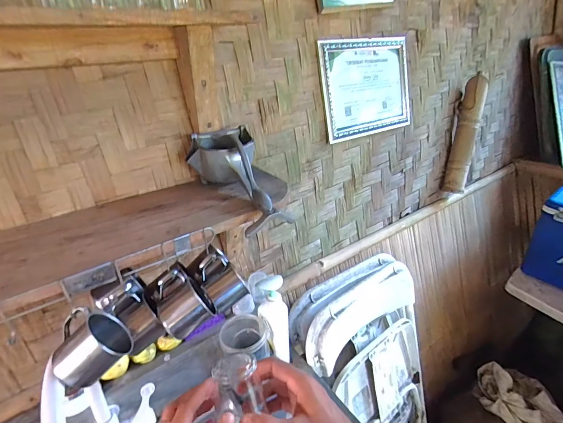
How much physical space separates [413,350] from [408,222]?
16.48 inches

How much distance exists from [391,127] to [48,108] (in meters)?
0.881

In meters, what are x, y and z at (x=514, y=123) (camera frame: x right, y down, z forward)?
(1.097, -0.412, 1.498)

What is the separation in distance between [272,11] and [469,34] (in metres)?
0.890

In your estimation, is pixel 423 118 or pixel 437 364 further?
pixel 437 364

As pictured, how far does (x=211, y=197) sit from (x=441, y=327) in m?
1.156

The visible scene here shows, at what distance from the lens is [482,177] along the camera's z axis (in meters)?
1.451

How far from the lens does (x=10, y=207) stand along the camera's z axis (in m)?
0.523

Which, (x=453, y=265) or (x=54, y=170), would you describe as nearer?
(x=54, y=170)

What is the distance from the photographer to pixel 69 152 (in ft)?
1.809

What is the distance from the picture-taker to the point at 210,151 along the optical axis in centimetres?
60.1

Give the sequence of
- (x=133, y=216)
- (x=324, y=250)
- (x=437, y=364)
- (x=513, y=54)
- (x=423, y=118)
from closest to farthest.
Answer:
(x=133, y=216) → (x=324, y=250) → (x=423, y=118) → (x=437, y=364) → (x=513, y=54)

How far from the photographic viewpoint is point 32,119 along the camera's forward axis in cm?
51.8

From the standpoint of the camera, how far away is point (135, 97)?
1.958 ft

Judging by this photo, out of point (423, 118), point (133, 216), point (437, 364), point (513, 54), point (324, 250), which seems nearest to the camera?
point (133, 216)

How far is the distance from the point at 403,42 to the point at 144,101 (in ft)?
2.587

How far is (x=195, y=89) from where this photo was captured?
0.595 m

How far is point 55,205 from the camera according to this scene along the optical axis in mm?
560

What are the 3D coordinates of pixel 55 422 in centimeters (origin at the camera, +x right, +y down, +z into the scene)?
(-24.4, 22.7, 34.4)

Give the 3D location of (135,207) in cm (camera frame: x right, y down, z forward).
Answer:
(-26.7, -0.8, 58.2)

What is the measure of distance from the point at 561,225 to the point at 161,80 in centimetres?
141.0

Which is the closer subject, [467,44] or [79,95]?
[79,95]

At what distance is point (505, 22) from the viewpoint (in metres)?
1.349
